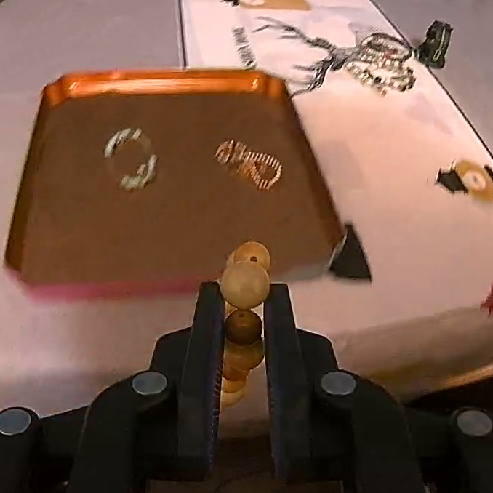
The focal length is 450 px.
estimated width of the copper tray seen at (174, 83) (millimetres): 261
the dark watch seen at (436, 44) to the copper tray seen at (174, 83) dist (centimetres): 34
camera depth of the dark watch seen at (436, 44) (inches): 21
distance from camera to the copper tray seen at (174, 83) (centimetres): 47
